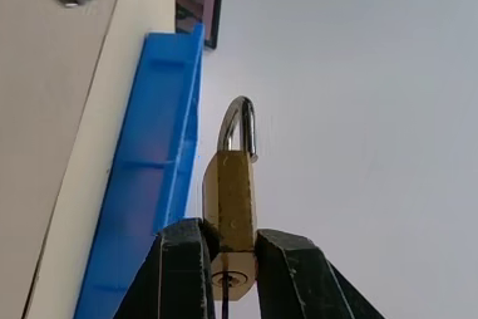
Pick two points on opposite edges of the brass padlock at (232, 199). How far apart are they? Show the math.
Real size: about 1.1 cm
Edges: (203, 199), (254, 199)
Size in the image = 254 - 203 = 51 px
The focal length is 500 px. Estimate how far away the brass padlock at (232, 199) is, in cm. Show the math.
Depth = focal length * real size / size in the image = 500 * 1.1 / 51 = 10.8 cm
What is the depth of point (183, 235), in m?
0.094
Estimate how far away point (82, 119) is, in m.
0.334
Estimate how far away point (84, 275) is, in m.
0.403
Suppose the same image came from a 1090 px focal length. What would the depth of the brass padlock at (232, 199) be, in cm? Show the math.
Depth = focal length * real size / size in the image = 1090 * 1.1 / 51 = 23.5 cm
